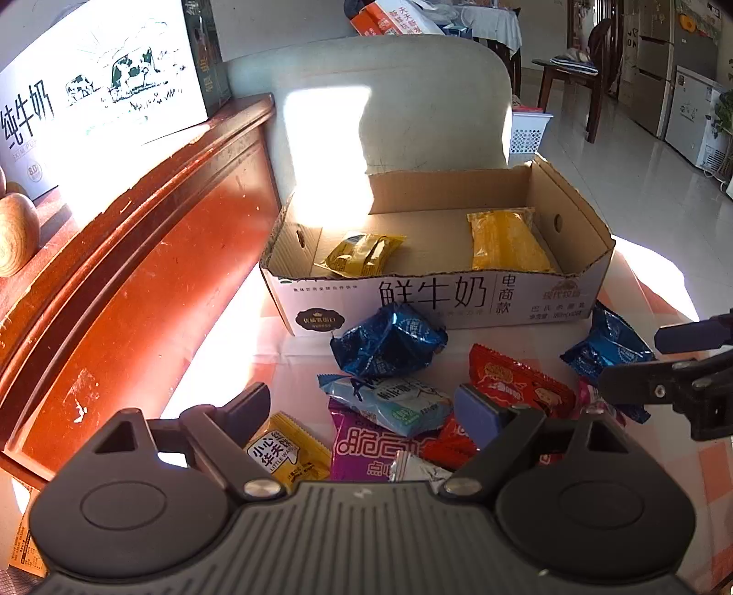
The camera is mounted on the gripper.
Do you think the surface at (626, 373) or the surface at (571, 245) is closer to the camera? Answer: the surface at (626, 373)
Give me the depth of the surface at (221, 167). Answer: ~315 mm
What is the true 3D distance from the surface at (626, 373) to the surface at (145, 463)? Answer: ~170 mm
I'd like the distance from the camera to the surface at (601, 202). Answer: ~1013 mm
